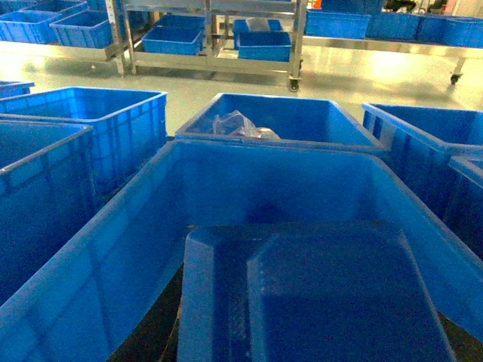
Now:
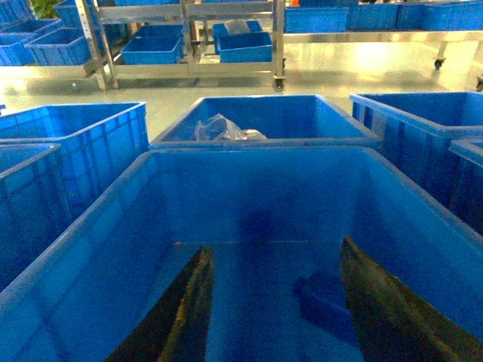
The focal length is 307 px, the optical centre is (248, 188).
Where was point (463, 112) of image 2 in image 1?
[470, 130]
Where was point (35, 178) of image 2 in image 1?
[70, 155]
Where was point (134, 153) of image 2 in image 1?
[152, 140]
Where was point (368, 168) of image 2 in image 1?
[371, 174]
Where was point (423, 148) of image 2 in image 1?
[424, 161]
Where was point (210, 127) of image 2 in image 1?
[227, 122]
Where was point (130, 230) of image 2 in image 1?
[155, 208]
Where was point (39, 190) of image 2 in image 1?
[72, 166]
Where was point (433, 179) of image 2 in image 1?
[431, 191]
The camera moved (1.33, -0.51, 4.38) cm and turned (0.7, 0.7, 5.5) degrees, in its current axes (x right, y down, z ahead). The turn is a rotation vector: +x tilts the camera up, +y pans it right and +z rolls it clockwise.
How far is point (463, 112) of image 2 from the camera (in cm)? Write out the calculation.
Match in image 1: (470, 130)
Lens distortion: small
Without the rotation = (470, 130) rotated by (-0.7, -0.7, -5.5) degrees = (457, 114)
Disparity in x = 457 − 463 = -6 px, too small to triangulate
Depth ≈ 84.8 cm
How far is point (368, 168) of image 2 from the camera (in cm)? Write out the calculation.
Match in image 1: (371, 174)
Lens distortion: small
Without the rotation = (371, 174) rotated by (-0.7, -0.7, -5.5) degrees = (365, 166)
Disparity in x = 365 − 368 = -3 px, too small to triangulate
Depth ≈ 39.4 cm
